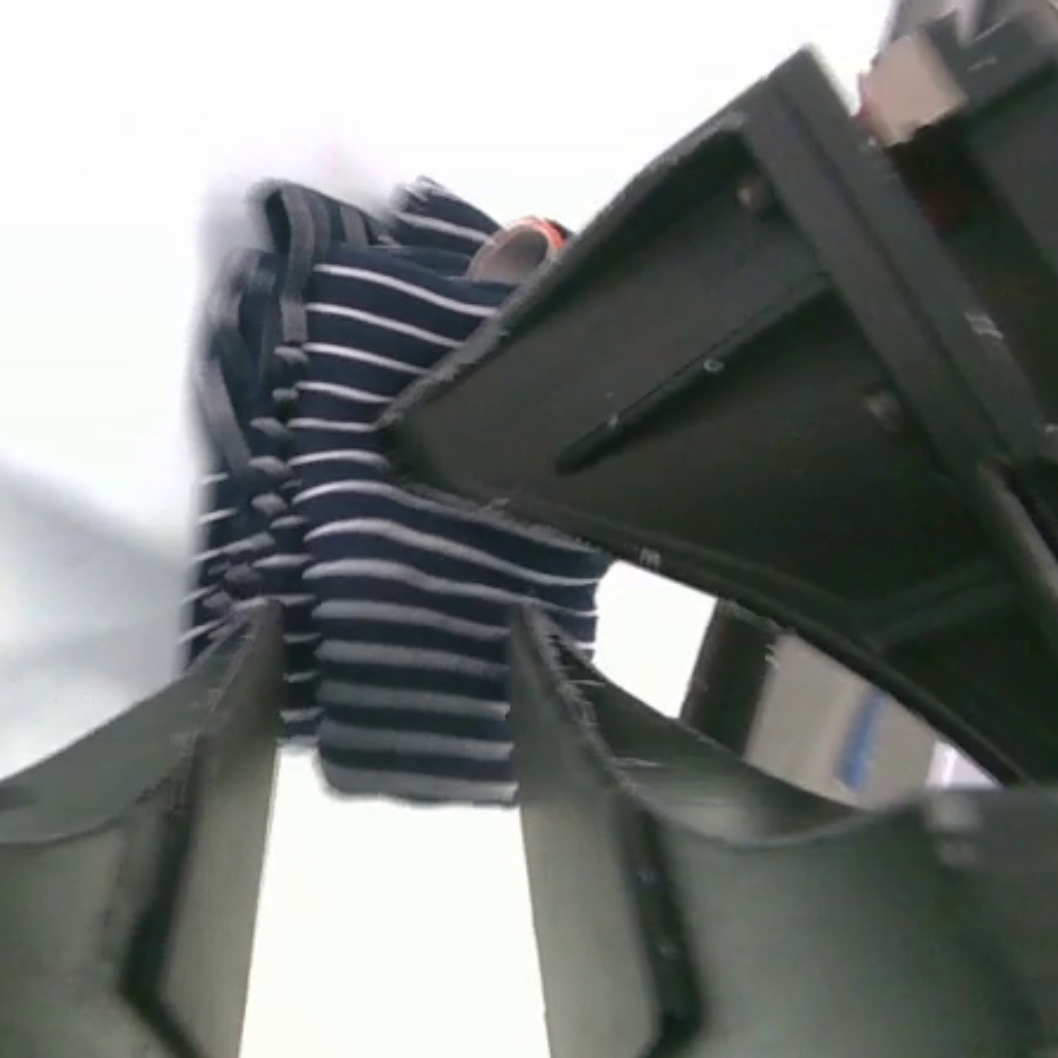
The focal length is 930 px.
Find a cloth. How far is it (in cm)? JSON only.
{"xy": [393, 584], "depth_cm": 14.9}
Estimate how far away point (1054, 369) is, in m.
0.097
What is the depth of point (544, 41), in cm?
20.8
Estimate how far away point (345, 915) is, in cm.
18.4
